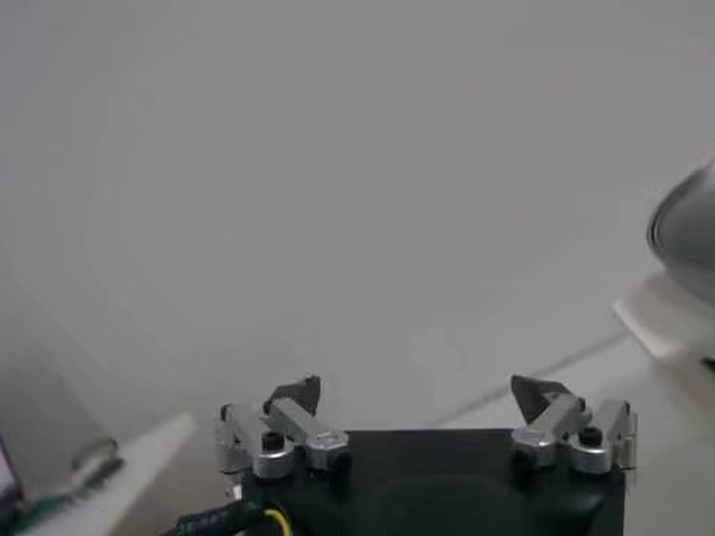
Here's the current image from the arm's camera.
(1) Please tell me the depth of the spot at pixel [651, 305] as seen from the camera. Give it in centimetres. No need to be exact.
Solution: 27 centimetres.
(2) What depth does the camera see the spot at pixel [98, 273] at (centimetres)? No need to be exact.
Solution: 70 centimetres.
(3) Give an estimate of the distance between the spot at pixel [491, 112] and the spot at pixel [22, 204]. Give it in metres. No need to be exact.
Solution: 0.64 metres.
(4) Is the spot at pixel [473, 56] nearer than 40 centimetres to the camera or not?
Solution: No.
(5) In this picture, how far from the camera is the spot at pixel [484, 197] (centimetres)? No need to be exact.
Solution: 58 centimetres.
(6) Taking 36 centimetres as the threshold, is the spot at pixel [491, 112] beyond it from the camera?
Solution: Yes.
